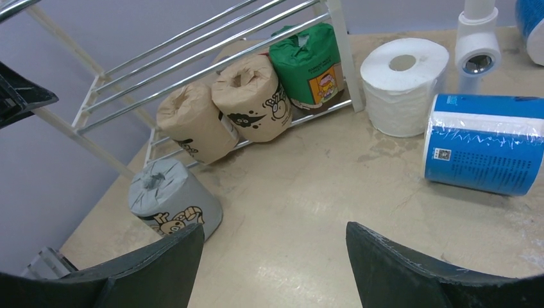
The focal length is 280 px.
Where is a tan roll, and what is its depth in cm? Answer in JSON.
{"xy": [248, 93], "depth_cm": 42.3}
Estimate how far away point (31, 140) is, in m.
0.540
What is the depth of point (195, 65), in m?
0.816
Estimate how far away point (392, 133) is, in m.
0.435
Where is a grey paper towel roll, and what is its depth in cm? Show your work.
Position in the image: (170, 201)
Opposite edges: (150, 227), (198, 180)
Size in the image = √((198 − 150)² + (227 − 180)²) = 67 px
Actual size ≈ 9.4 cm
Distance = focal length × actual size / size in the image = 280 × 9.4 / 67 = 39.3 cm
